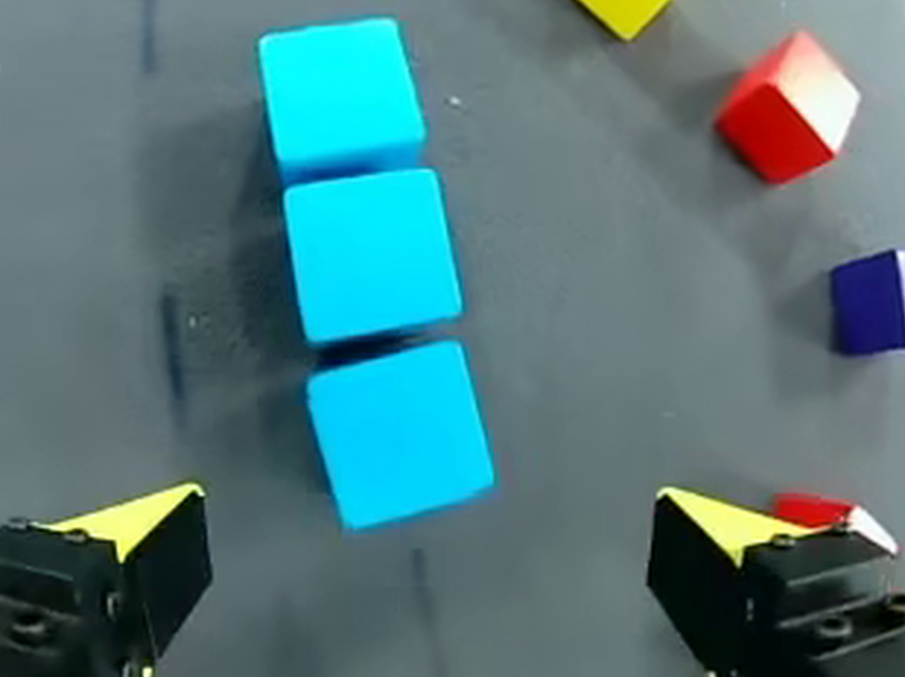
A person stands across from the camera looking straight at it. To that person, is the blue cube seen at (395, 418) on the right or left side of the purple cube seen at (897, 304)?
right
Reading the picture upward from its lower edge, which comes last, the purple cube seen at (897, 304) or the blue cube seen at (395, 418)?
the purple cube
Would a hand coming straight in from the left edge of the frame pass the purple cube seen at (897, 304)'s horizontal position before reaching the blue cube seen at (395, 418)'s?
no
In pixel coordinates with the origin at the top-left and y increasing downward, which has the smaller y value: the blue cube seen at (395, 418) or the purple cube seen at (897, 304)?
the purple cube
